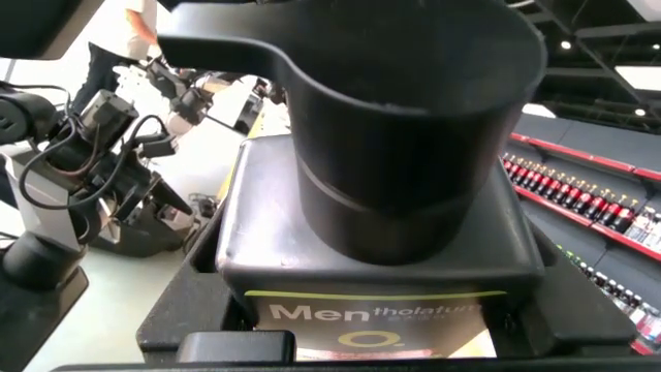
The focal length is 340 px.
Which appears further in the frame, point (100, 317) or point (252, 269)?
point (100, 317)

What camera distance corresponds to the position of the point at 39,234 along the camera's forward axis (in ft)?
1.451

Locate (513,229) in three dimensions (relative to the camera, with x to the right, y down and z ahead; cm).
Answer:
(4.1, 1.0, 7.1)

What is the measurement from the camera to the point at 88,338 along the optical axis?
1258 mm

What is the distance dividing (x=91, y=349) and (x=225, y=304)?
5.087 ft

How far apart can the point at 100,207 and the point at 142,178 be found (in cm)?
6.4

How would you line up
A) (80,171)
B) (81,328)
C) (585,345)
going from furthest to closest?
(81,328), (80,171), (585,345)

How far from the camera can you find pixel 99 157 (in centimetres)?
44.0

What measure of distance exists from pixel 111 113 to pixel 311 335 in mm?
453

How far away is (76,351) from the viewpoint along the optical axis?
1.190 metres

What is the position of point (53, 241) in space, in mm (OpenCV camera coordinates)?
(-371, 80, 447)

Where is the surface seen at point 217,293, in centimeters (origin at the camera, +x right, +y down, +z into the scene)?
(-2.5, 2.5, 7.6)

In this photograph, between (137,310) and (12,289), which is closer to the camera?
(12,289)

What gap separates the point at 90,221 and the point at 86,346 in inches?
43.85

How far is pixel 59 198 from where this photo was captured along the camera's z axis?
43.0 cm

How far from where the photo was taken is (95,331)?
130.8 centimetres

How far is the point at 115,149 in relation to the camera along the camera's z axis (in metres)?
0.455

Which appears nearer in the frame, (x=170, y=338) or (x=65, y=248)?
(x=170, y=338)

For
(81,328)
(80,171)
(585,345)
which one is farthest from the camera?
(81,328)

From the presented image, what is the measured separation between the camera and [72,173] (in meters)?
0.430

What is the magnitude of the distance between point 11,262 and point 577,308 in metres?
0.614

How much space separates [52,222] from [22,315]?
12.6cm

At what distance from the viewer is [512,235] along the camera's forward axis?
71 millimetres
